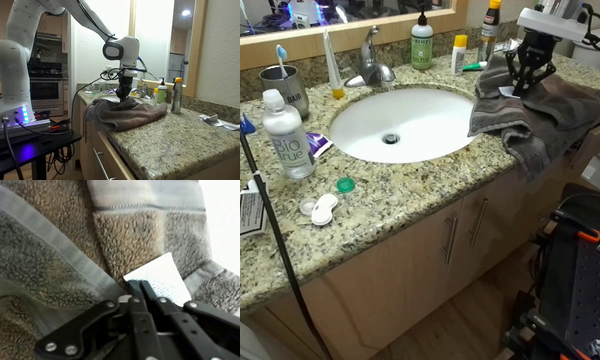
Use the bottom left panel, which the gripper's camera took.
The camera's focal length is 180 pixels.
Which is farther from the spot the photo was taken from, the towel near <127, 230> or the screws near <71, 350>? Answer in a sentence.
Given the towel near <127, 230> and the screws near <71, 350>, the farther one from the lens is the towel.
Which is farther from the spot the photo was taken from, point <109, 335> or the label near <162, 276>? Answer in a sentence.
Given point <109, 335> and the label near <162, 276>, the farther one from the lens is the label near <162, 276>.
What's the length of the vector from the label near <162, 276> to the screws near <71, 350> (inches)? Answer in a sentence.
Going straight from the label near <162, 276> to the screws near <71, 350> covers 4.7 in.
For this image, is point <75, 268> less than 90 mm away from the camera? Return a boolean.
false
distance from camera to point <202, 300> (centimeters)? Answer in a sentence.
The camera sees point <202, 300> at a depth of 17.7 cm.
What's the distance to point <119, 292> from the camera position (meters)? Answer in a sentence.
The depth of point <119, 292> is 0.172 m.
